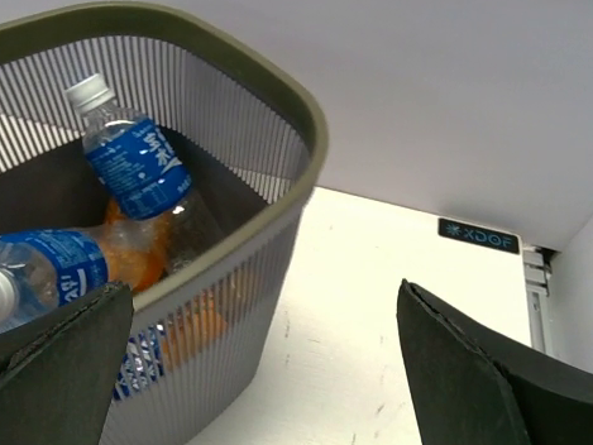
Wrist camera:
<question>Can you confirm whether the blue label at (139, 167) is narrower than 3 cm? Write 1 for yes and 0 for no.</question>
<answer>0</answer>
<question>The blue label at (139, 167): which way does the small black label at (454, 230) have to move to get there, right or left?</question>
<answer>Left</answer>
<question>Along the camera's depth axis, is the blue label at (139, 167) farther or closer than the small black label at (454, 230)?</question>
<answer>Closer</answer>
